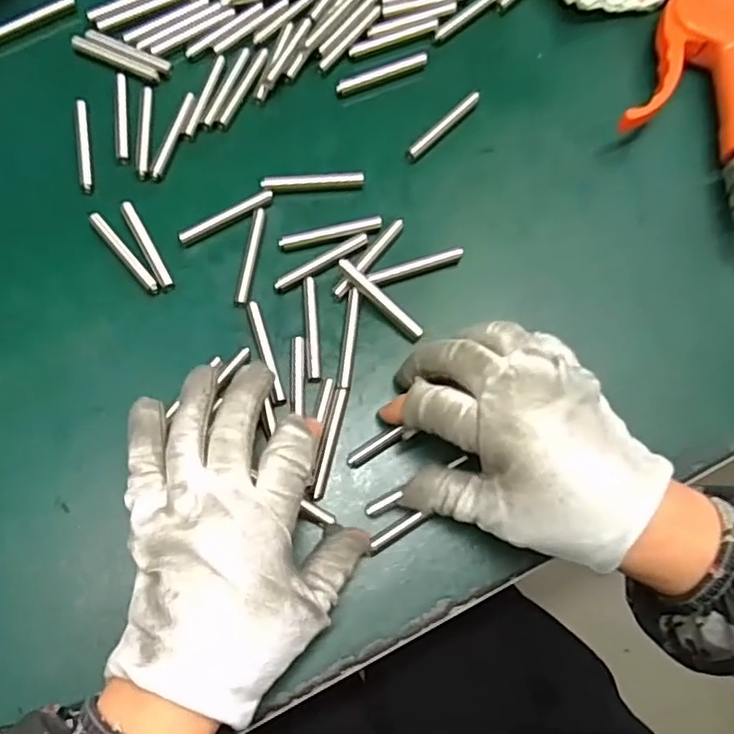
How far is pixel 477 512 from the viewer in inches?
10.66

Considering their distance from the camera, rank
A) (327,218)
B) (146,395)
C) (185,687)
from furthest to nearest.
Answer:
(327,218)
(146,395)
(185,687)

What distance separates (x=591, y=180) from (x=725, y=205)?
7.3cm

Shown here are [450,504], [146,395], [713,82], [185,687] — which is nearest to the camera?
[185,687]

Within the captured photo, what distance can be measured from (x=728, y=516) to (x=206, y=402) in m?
0.237

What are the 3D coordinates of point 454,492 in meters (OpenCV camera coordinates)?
(0.039, 0.060, 0.276)

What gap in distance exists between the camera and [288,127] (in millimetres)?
380

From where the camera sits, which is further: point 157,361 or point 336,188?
point 336,188

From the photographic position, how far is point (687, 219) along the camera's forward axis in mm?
369

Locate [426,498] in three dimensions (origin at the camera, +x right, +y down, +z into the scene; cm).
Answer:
(2.7, 6.4, 28.2)

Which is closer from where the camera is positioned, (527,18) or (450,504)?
(450,504)

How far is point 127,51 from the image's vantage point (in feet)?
1.253

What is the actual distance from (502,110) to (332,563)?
0.290m

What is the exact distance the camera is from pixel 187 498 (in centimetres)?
25.6

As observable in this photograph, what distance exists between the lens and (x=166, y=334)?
0.324m

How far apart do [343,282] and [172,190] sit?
0.118 metres

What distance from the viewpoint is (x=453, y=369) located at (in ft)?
0.927

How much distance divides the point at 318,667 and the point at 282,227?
0.238 metres

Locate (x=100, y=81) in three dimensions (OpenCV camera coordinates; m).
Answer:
(-0.163, -0.170, 0.375)

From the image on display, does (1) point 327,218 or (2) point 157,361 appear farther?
(1) point 327,218

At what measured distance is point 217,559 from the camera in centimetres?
23.7

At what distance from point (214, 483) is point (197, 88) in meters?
0.252

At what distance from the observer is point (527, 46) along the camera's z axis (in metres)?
0.412
